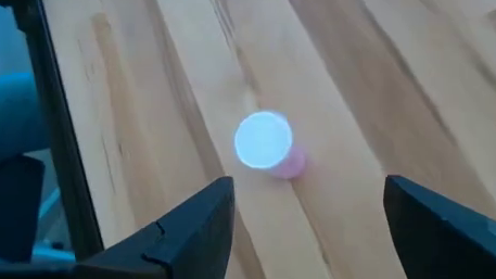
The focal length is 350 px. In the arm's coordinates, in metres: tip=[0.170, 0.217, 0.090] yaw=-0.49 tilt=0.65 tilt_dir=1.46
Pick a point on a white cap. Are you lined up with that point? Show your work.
White cap: at (264, 138)
Spot straight below the gripper: (347, 202)
Error right in the image ~ -0.030 m
Error up in the image ~ 0.026 m
Image right, in the arm's axes = (cos(yaw), sin(yaw)) = (cos(-0.49), sin(-0.49)) = (0.882, -0.471)
Image up, in the arm's axes = (-sin(yaw), cos(yaw)) = (0.471, 0.882)
Move = error right * image right + error up * image up = -0.030 * (0.882, -0.471) + 0.026 * (0.471, 0.882) = (-0.014, 0.037) m
Target = tip + move = (0.170, 0.217) + (-0.014, 0.037) = (0.156, 0.254) m
Length of the move = sqrt((-0.014)**2 + 0.037**2) = 0.040 m
Lined up (within 0.02 m)? 0.040 >= 0.02, so no
